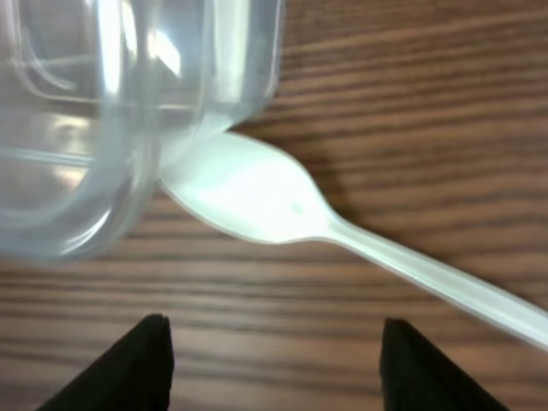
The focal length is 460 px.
Tell me if the tool tip is pointed at the white spoon at x=237, y=181 with no more than 2.5 cm of miss.
A. Yes
B. No
A.

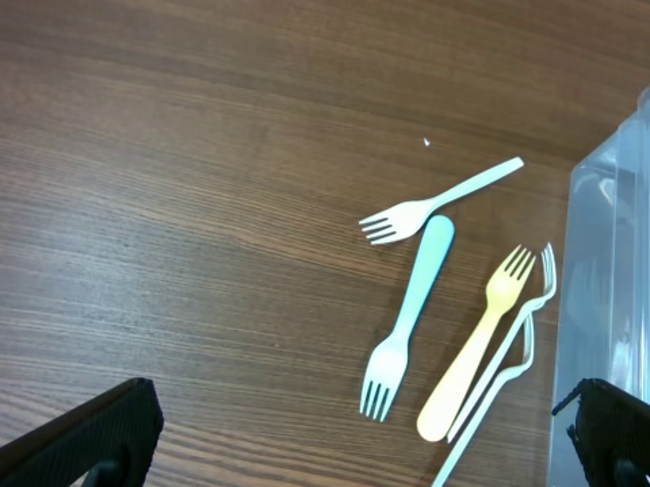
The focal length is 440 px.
Tell me if the tool tip is pointed at the white fork at x=392, y=225 with no more than 3 cm of miss.
A. Yes
B. No
B.

